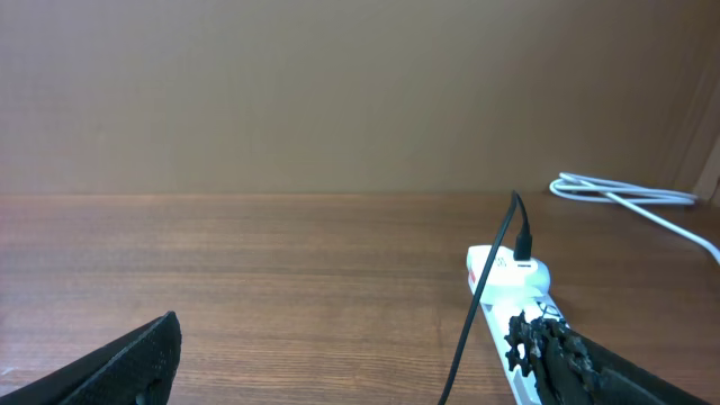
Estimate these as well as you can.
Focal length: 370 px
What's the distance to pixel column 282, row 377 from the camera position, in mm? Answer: 299 millimeters
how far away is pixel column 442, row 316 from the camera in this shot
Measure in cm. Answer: 36.0 centimeters
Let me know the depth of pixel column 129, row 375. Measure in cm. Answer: 7.4 centimeters
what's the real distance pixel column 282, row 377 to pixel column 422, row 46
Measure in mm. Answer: 470 millimeters
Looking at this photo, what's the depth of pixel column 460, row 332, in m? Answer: 0.342 meters
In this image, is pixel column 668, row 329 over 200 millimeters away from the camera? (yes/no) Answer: Yes
